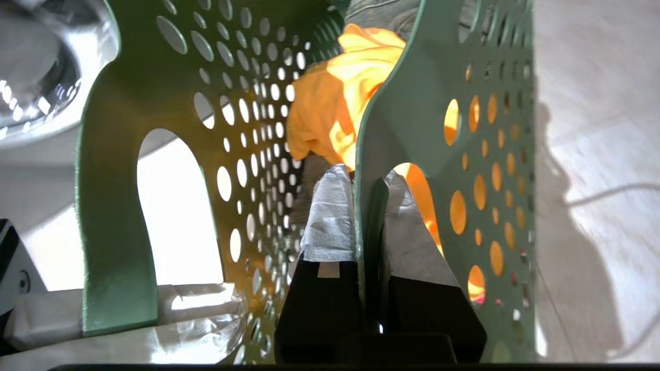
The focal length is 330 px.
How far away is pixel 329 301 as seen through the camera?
7.8cm

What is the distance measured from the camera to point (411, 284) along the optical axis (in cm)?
8.2

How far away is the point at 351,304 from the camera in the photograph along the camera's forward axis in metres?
0.077

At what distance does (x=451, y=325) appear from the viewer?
0.072m

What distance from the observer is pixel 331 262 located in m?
0.090

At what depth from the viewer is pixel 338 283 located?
0.083m

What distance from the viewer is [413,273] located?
0.280ft

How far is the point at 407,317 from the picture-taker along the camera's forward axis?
74 millimetres

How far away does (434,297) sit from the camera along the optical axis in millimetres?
79
